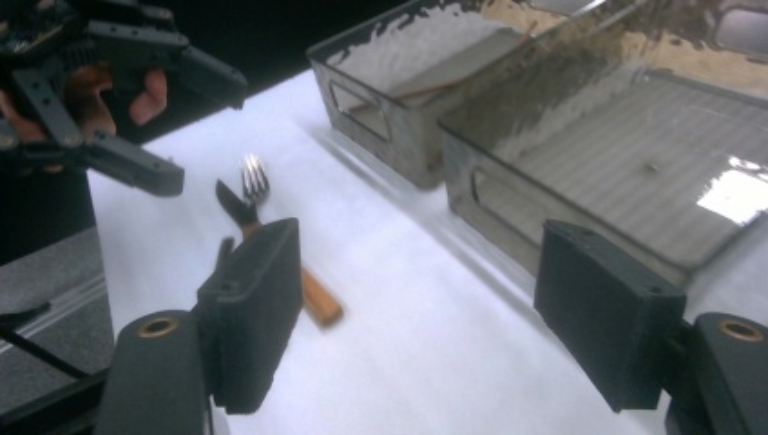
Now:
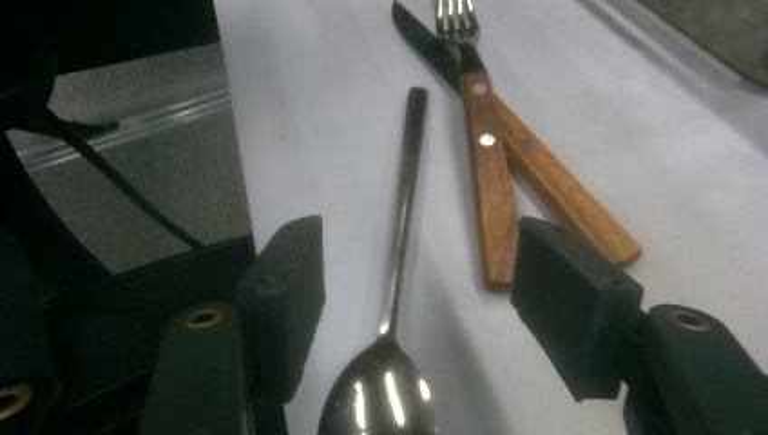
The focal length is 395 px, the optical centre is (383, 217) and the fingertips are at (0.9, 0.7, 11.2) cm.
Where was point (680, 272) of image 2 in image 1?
[369, 314]
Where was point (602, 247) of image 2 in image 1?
[316, 310]
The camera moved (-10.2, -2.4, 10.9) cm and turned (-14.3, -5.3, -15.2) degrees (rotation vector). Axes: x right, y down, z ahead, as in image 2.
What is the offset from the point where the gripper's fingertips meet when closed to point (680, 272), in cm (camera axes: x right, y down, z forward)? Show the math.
Same point in image 1: (369, 314)
Lens distortion: small
With the camera's turn undone = (369, 314) rotated by (14.3, 5.3, 15.2) degrees = (394, 212)
Shift in x = 394 - 680 = -286 px
Pixels from centre = 394 - 383 = 11 px
Depth = (focal length * move right - pixels from centre * move ahead) / shift = (395 * (-10.2) - 11 * 10.9) / (-286) = (-4029 - 119.9) / (-286) = -4148.9 / (-286) = 14.5 cm
Right of the camera = (x - centre x) * depth / focal length = (680 - 383) * 14.5 / 395 = 10.9 cm
Down from the camera = (y - centre y) * depth / focal length = (272 - 217) * 14.5 / 395 = 2.0 cm
Offset = (right, down, depth) - fingertips = (10.9, 2.0, 14.5) - (0.9, 0.7, 11.2) = (10.0, 1.3, 3.3) cm
Between the fingers? no
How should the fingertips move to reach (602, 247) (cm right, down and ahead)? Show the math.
Same point in image 1: (316, 310)
Lens distortion: small
With the camera's turn undone = (316, 310) rotated by (14.3, 5.3, 15.2) degrees = (345, 195)
Shift in x = 345 - 602 = -257 px
Pixels from centre = 345 - 383 = -38 px
Depth = (focal length * move right - pixels from centre * move ahead) / shift = (395 * (-10.2) - (-38) * 10.9) / (-257) = (-4029 - (-414.2)) / (-257) = -3614.8 / (-257) = 14.1 cm
Right of the camera = (x - centre x) * depth / focal length = (602 - 383) * 14.1 / 395 = 7.8 cm
Down from the camera = (y - centre y) * depth / focal length = (247 - 217) * 14.1 / 395 = 1.1 cm
Offset = (right, down, depth) - fingertips = (7.8, 1.1, 14.1) - (0.9, 0.7, 11.2) = (6.9, 0.4, 2.9) cm
Between the fingers? no
